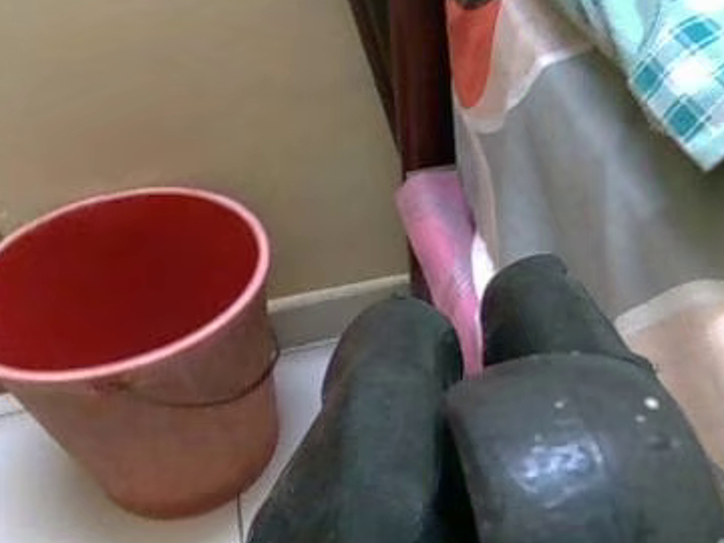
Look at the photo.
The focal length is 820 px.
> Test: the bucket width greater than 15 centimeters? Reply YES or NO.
YES
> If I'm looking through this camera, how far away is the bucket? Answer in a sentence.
Measured from the camera, the bucket is 77.9 centimeters away.
